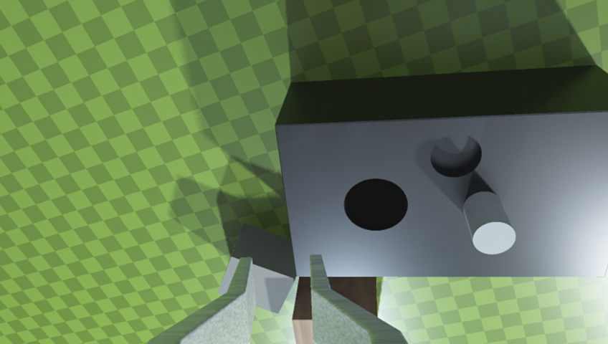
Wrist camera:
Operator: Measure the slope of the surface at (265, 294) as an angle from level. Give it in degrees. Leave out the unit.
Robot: 0
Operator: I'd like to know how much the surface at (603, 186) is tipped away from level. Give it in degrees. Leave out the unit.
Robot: 0
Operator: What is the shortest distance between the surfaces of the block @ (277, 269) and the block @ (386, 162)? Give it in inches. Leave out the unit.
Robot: 0.8
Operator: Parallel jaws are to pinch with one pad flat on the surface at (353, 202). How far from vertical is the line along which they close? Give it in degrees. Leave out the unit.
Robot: 90
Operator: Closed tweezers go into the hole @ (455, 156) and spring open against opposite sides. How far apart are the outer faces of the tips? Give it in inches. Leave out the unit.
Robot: 0.8
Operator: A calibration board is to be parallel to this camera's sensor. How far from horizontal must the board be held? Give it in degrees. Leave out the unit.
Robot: 31
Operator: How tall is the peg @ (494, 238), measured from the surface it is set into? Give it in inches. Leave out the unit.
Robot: 0.9
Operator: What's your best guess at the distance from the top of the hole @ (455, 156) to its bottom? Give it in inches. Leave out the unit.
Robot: 0.2
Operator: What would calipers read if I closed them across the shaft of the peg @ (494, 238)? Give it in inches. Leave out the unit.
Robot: 0.6
